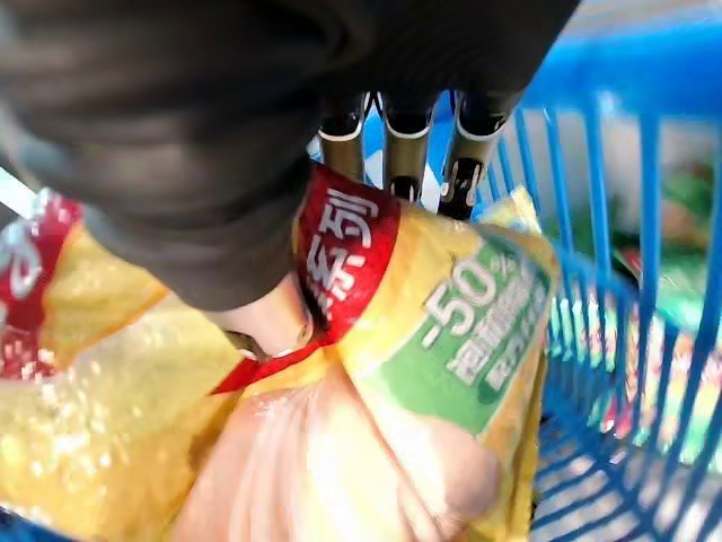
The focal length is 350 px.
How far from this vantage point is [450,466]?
0.253 ft

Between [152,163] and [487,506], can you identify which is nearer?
[152,163]

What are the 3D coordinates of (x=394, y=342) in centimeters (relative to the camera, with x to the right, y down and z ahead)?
(1.1, 1.2, 8.1)

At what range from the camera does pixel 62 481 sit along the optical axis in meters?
0.08

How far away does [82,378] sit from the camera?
86 millimetres

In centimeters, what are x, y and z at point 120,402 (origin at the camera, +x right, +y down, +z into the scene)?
(-5.3, 2.7, 8.4)

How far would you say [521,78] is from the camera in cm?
7.5

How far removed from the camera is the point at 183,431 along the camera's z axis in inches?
3.40

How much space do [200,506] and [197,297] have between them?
0.165 ft

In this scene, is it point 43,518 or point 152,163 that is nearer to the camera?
point 152,163

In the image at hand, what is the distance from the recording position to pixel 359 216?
8.5 cm

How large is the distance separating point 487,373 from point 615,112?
0.10m

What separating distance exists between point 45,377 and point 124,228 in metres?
0.06

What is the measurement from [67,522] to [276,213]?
0.09 m

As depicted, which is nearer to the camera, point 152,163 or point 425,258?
point 152,163

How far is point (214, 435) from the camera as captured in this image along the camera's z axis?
90mm

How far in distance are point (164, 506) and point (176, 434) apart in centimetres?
1.7

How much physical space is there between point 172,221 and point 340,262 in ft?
0.13

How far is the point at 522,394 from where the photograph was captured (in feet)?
0.29

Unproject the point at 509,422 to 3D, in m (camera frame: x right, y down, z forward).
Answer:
(0.040, 0.032, 0.086)

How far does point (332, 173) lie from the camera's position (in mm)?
91
